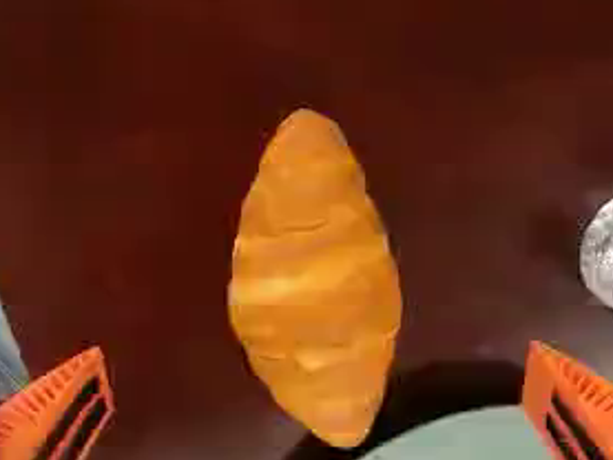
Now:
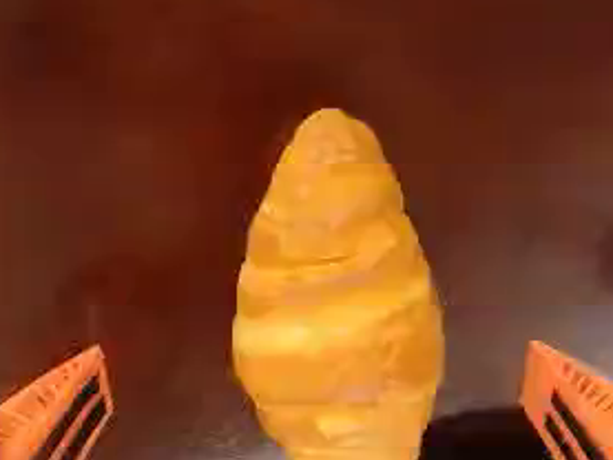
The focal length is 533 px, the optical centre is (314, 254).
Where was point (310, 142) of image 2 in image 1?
[290, 135]
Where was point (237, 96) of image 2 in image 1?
[231, 101]
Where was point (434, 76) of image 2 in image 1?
[388, 85]
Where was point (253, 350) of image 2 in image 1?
[247, 301]
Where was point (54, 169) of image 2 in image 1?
[81, 161]
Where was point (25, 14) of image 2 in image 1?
[60, 36]
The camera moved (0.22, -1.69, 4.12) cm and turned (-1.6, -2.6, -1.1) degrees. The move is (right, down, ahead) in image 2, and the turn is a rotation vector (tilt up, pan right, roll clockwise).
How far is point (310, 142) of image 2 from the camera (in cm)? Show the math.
Same point in image 1: (290, 135)
Lens distortion: small
Corrected for the turn = (290, 135) rotated by (1.6, 2.6, 1.1) degrees = (317, 119)
Disparity in y = 119 - 142 = -23 px
Pixels from centre = 119 - 254 = -135 px
Depth = (focal length × move down - pixels from centre × move ahead) / disparity = (533 × (-1.69) - (-135) × 4.12) / (-23) = (-900.77 - (-556.2)) / (-23) = -344.57 / (-23) = 15.0 cm
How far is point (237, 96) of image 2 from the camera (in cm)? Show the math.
Same point in image 1: (231, 101)
Lens distortion: small
Corrected for the turn = (231, 101) rotated by (1.6, 2.6, 1.1) degrees = (258, 84)
Disparity in x = 258 - 237 = 21 px
Pixels from centre = 258 - 314 = -56 px
Depth = (focal length × move right - pixels from centre × move ahead) / disparity = (533 × 0.22 - (-56) × 4.12) / 21 = (117.26 - (-230.72)) / 21 = 347.98 / 21 = 16.6 cm
